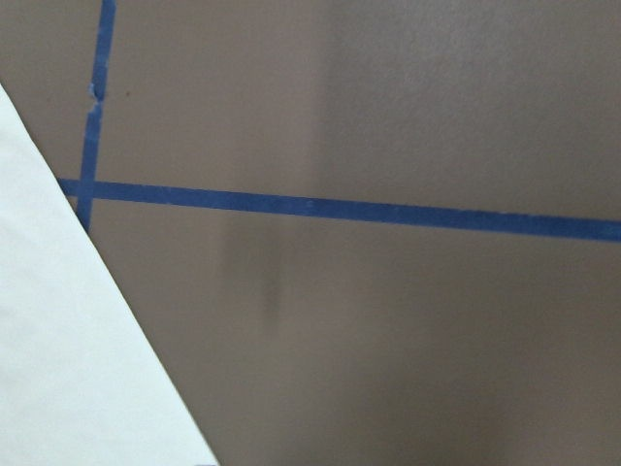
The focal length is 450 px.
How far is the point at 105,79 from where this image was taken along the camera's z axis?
0.870ft

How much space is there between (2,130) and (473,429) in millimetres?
315

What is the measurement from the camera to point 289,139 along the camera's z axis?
0.795 ft

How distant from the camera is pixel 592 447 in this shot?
0.687ft

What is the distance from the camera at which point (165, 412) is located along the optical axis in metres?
0.246

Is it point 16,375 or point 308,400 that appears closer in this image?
point 308,400

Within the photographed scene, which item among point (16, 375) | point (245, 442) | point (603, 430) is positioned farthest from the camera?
point (16, 375)

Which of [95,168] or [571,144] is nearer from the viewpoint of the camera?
[571,144]

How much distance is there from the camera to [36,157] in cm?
26.8

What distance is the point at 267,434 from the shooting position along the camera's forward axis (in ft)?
0.781

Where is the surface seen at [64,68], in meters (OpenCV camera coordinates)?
(-0.150, -0.099, 0.271)

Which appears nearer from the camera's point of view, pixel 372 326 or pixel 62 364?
pixel 372 326

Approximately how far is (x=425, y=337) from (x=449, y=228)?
0.056 meters

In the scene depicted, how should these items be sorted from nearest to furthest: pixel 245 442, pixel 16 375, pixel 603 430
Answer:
pixel 603 430
pixel 245 442
pixel 16 375

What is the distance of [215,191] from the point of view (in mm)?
248

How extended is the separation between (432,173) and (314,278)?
81mm

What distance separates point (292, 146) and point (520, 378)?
16.3 centimetres

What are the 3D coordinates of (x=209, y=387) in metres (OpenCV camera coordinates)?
(-0.056, 0.085, 0.245)

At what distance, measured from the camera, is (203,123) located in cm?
25.2

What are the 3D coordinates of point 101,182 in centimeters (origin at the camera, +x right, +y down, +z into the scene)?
(-12.3, -2.9, 26.2)

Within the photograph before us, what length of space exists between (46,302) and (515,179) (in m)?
0.266

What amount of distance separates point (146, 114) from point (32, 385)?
0.559ft

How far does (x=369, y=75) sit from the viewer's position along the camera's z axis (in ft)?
0.774
